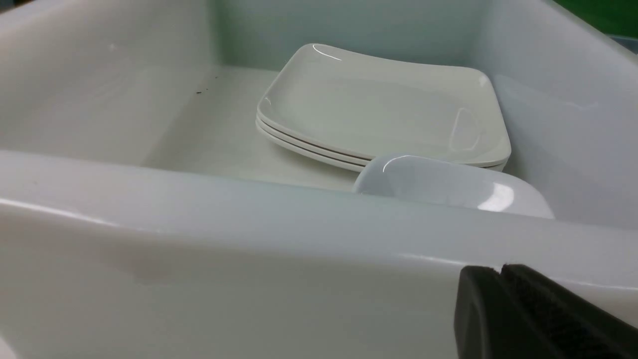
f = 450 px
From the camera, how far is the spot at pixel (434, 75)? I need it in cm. 53.9
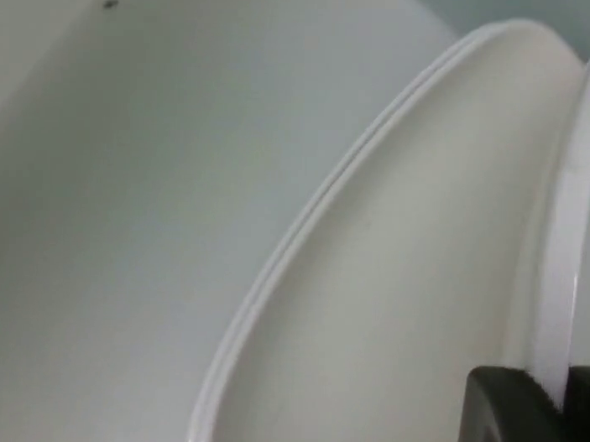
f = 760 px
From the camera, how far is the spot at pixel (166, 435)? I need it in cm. 22.3
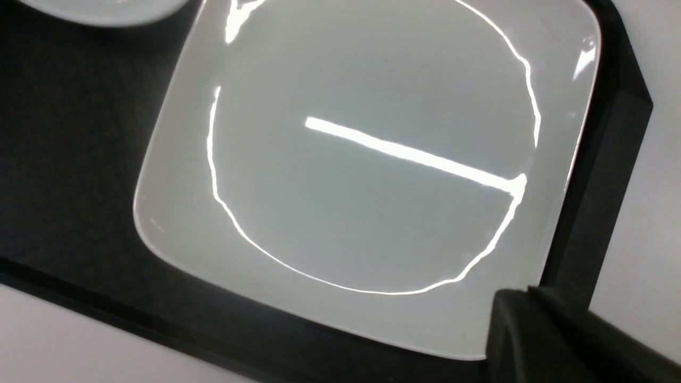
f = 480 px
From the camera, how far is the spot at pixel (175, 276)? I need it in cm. 28.9
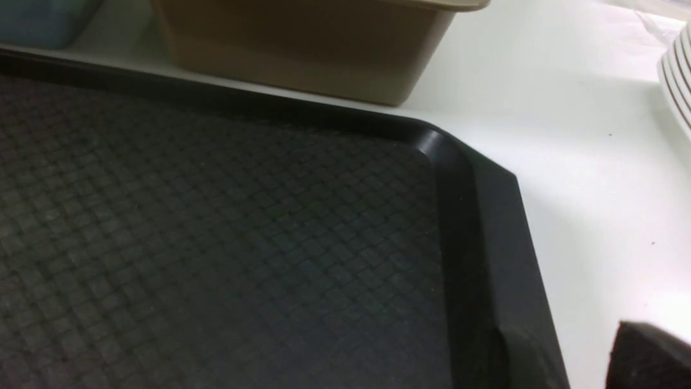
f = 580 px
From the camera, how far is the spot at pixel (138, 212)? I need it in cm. 29.3
